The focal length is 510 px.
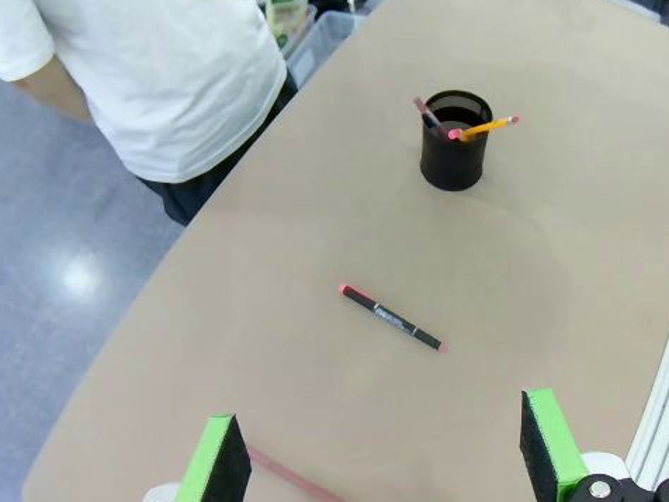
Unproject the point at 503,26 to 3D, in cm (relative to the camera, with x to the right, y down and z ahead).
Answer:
(28.0, -38.5, 77.6)

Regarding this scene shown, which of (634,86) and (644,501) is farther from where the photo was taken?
(634,86)

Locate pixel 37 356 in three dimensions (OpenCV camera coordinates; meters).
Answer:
(-1.114, 0.376, 1.654)

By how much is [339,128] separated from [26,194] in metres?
1.93

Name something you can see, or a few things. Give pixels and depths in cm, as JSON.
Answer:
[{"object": "reddish-brown pen", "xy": [298, 480], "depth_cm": 49.8}]

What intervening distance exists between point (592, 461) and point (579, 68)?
0.78 m

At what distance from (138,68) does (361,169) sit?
0.35m

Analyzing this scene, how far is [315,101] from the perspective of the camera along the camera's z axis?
73.6cm

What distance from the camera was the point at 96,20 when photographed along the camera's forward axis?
0.58 m

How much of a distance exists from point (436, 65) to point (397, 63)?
0.06 meters

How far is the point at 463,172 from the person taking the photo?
1.988 feet

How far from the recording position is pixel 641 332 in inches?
20.52

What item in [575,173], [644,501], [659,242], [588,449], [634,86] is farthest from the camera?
[634,86]

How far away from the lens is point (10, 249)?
189.4cm

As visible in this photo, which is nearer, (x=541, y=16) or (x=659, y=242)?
(x=659, y=242)

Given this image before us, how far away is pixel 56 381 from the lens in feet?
5.25

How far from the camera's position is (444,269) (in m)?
0.59

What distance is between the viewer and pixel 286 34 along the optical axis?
1.92 meters
